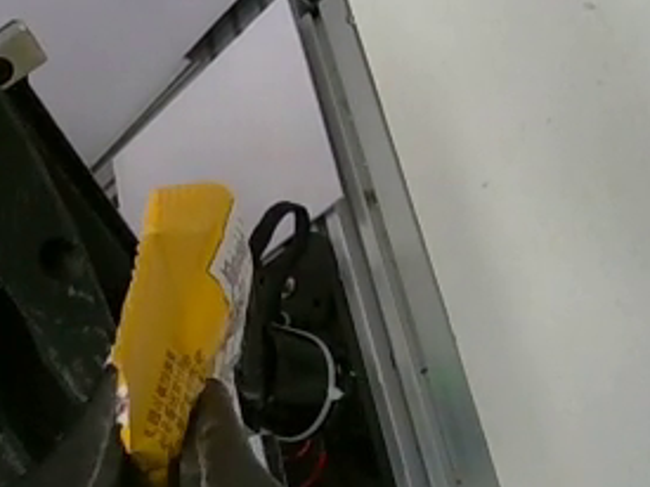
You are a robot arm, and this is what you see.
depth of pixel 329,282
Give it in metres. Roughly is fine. It's 0.57 metres away.
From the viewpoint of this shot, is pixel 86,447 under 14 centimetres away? yes
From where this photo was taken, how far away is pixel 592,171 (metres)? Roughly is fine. I'd say 0.48 metres.
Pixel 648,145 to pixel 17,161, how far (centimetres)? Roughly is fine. About 36 centimetres, straight-line.
